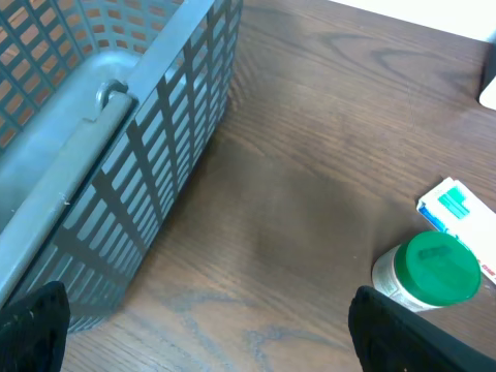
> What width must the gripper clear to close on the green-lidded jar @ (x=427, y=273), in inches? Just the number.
2.6
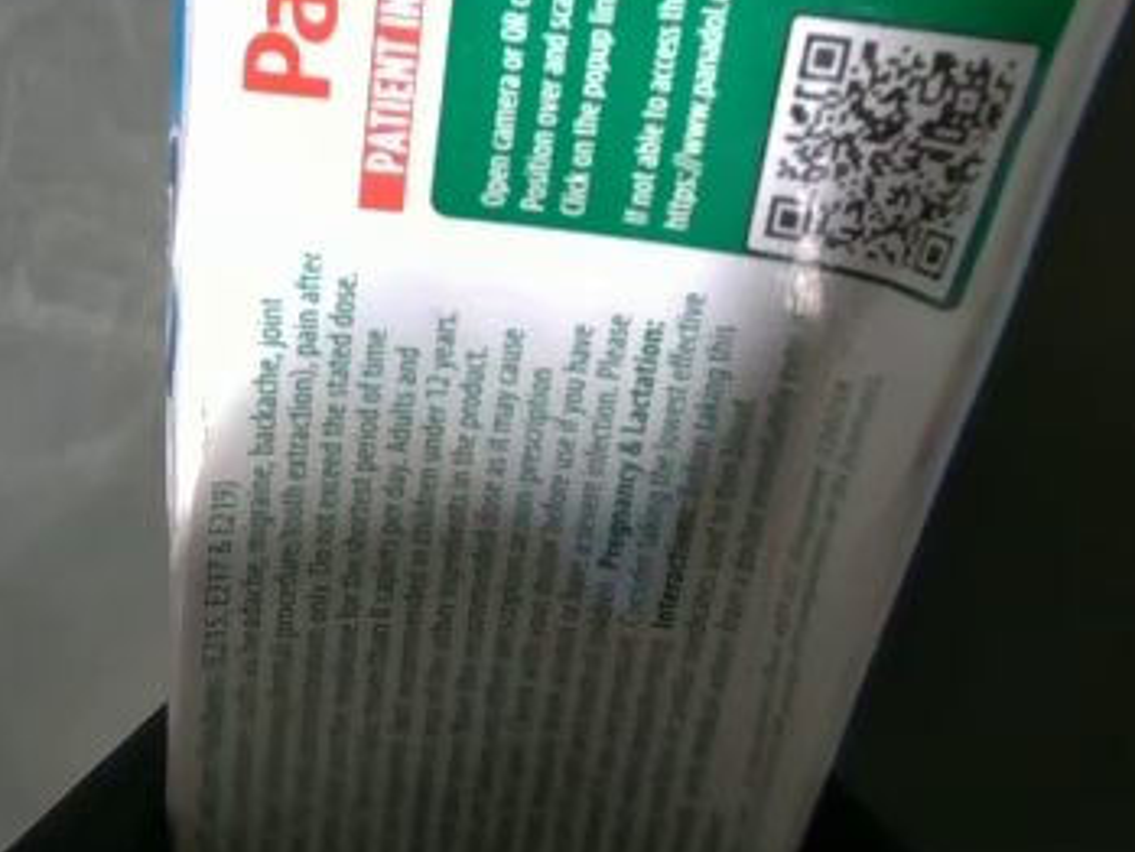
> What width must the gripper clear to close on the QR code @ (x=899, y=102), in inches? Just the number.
0.5
